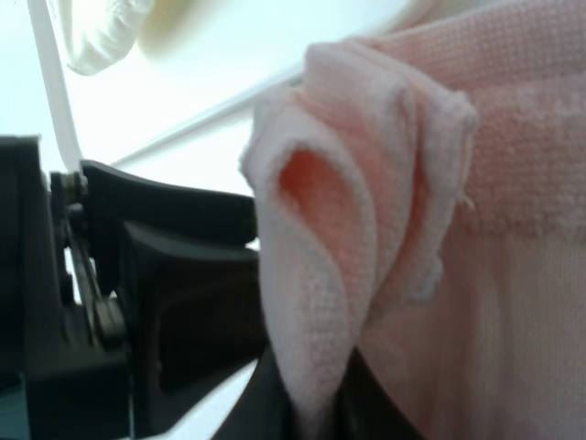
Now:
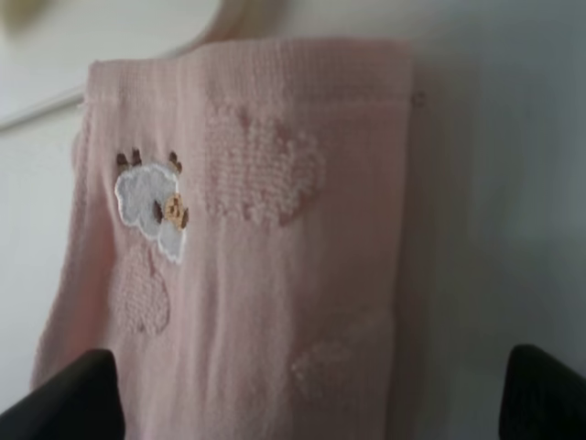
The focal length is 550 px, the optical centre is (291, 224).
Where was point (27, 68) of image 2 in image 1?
[170, 84]
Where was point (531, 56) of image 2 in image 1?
out of view
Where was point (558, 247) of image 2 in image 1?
out of view
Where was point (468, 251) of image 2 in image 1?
out of view
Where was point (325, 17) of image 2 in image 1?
out of view
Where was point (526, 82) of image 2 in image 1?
out of view
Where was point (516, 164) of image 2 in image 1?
out of view
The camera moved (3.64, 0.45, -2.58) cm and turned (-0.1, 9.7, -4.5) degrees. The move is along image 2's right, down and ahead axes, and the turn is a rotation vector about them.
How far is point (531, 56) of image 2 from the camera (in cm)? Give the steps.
Match in image 1: out of view, so can't triangulate
Depth by eye ≈ 11.7 cm
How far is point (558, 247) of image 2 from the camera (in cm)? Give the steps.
Match in image 1: out of view, so can't triangulate
Depth by eye ≈ 11.9 cm
